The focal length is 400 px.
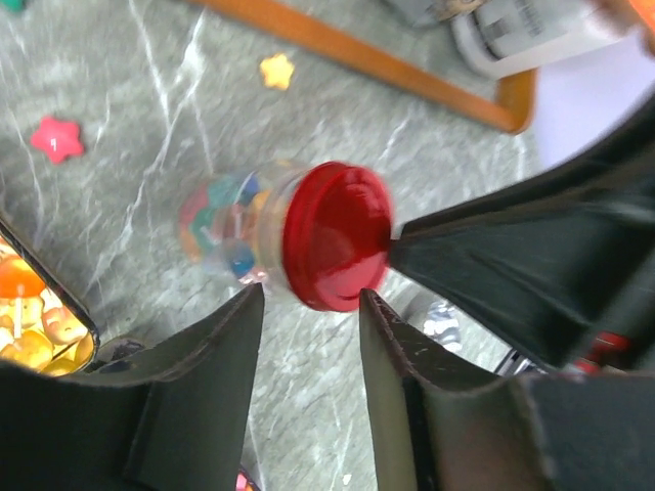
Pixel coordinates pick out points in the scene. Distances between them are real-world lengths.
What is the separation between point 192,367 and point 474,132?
42.8 cm

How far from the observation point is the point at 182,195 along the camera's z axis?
260 millimetres

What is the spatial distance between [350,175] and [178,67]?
0.160 meters

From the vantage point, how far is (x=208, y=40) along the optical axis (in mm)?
262

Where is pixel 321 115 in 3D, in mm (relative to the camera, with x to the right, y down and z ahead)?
(-3, -106, 317)

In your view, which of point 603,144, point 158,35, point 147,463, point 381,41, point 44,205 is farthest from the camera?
point 381,41

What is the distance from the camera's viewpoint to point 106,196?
0.772ft

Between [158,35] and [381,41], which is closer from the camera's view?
[158,35]

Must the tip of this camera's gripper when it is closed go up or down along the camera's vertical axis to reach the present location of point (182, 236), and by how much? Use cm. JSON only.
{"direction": "up", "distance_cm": 2.5}

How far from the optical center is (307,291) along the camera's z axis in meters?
0.155

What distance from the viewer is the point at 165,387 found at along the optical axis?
6.0 centimetres

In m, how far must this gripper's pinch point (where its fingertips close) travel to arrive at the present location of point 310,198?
0.037

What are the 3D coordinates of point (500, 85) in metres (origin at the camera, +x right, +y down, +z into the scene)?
(0.195, -0.182, 0.443)

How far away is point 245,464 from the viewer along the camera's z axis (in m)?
0.301

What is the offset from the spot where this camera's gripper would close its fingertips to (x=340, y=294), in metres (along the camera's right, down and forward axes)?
(0.012, 0.001, 0.016)

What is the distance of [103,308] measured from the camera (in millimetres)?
238

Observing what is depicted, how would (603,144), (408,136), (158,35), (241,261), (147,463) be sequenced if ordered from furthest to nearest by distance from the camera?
1. (408,136)
2. (158,35)
3. (241,261)
4. (603,144)
5. (147,463)

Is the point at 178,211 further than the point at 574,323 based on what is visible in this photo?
Yes

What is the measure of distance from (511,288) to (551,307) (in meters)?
0.015

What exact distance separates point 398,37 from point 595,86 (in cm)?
27.2

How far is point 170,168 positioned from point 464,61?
1.044 ft

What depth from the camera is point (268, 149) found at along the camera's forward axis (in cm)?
29.3

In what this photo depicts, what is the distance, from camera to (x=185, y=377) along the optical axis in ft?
0.227

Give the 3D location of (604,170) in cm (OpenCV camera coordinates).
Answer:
(10.4, -2.9, 14.9)

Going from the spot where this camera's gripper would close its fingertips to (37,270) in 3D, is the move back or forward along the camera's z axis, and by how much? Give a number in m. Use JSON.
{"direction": "forward", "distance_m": 0.049}

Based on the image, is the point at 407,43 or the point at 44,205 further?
the point at 407,43

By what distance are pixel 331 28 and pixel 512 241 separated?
22.3cm
